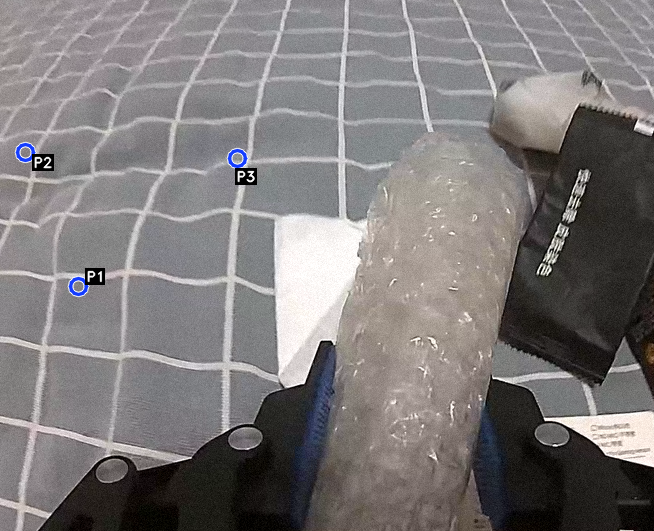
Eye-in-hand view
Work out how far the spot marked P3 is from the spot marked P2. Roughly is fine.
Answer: 156 millimetres
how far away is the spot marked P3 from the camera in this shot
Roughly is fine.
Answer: 229 millimetres
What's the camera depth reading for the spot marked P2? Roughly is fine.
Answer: 242 millimetres
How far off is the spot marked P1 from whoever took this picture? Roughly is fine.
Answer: 188 millimetres
